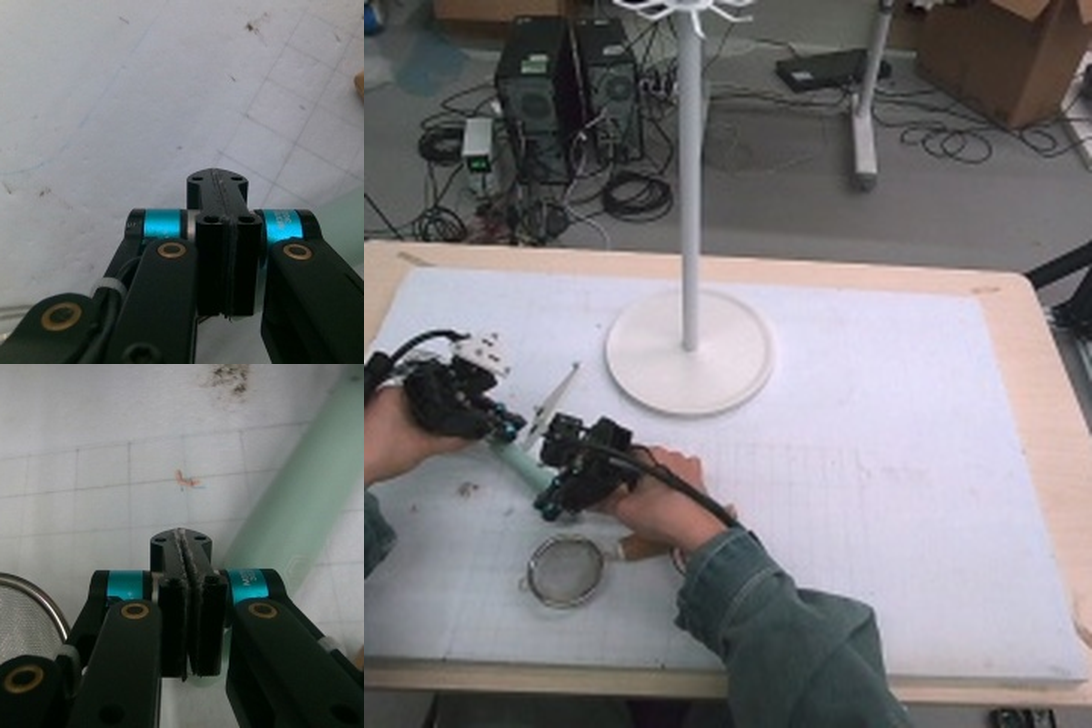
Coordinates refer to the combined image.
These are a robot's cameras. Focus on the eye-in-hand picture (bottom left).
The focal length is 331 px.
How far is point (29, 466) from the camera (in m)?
0.152
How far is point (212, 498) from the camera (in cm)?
13.1
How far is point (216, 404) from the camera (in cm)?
14.4
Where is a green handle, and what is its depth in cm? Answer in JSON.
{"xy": [308, 507], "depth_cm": 12.2}
